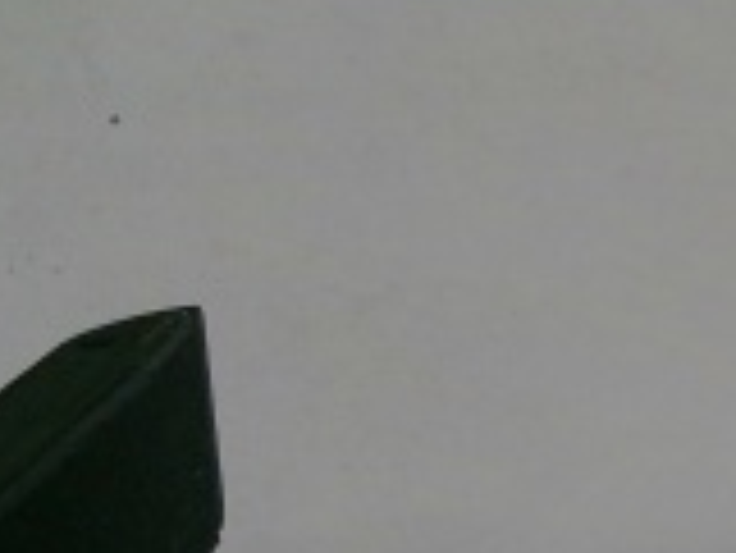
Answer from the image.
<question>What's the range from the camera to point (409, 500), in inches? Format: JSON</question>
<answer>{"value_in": 8.1}</answer>
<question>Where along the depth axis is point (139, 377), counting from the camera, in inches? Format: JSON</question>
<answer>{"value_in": 3.5}</answer>
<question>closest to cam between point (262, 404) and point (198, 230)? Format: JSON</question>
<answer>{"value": "point (262, 404)"}</answer>
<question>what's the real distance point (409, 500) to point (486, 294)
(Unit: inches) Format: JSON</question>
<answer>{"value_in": 2.5}</answer>
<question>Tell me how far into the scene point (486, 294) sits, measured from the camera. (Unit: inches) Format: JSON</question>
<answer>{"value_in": 9.8}</answer>
